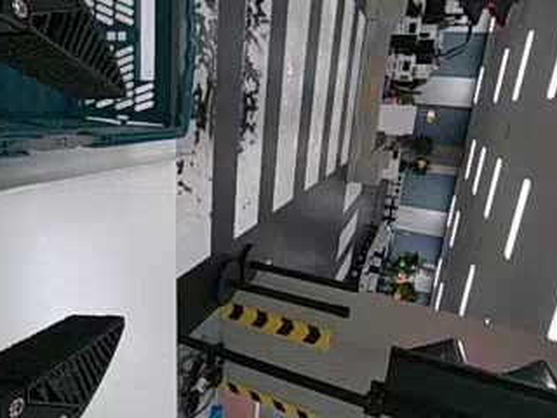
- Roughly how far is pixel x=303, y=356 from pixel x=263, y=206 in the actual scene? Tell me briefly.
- Pixel x=263, y=206 lies at a distance from pixel x=303, y=356 of about 1.2 metres.
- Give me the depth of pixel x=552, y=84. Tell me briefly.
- The distance from the camera to pixel x=552, y=84 is 5.3 metres.
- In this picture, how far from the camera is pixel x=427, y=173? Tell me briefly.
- In camera coordinates, pixel x=427, y=173 has a depth of 15.3 metres.
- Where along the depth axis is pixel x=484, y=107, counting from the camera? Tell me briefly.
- The distance between the lens and pixel x=484, y=107 is 11.1 metres.
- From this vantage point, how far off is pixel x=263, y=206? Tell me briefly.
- Relative to the camera, pixel x=263, y=206 sits at a depth of 3.2 metres.
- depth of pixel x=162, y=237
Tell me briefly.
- In this image, the depth of pixel x=162, y=237 is roughly 0.6 metres.
